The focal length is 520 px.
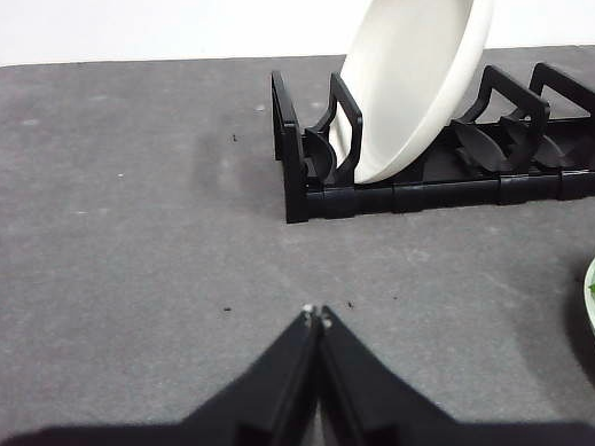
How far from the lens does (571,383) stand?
0.257 metres

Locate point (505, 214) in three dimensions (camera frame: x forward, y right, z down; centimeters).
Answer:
(38.6, 15.6, -0.6)

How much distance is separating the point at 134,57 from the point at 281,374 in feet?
2.335

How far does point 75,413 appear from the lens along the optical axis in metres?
0.249

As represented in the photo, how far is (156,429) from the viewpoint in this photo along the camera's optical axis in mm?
58

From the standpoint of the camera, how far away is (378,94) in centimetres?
43.1

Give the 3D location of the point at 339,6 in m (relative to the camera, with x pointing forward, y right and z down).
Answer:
(0.717, 0.059, -0.300)

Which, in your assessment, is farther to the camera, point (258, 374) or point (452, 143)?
point (452, 143)

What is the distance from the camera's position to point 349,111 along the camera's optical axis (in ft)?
1.260

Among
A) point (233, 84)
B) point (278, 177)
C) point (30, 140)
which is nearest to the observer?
point (278, 177)

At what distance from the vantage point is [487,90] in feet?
1.485

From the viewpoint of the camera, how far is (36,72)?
0.676m

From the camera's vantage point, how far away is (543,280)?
0.323 meters

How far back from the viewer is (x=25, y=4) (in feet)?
2.212

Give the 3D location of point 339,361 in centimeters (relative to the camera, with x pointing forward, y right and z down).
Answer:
(9.8, 0.8, 2.6)

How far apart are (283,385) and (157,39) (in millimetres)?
707

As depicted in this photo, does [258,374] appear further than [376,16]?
No

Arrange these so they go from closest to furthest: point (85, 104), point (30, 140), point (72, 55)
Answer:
point (30, 140)
point (85, 104)
point (72, 55)

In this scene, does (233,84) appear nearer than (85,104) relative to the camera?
No

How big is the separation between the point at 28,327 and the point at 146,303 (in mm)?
63

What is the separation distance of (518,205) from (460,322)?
147 mm

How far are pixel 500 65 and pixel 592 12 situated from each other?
195 millimetres

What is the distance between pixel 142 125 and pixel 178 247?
8.74 inches
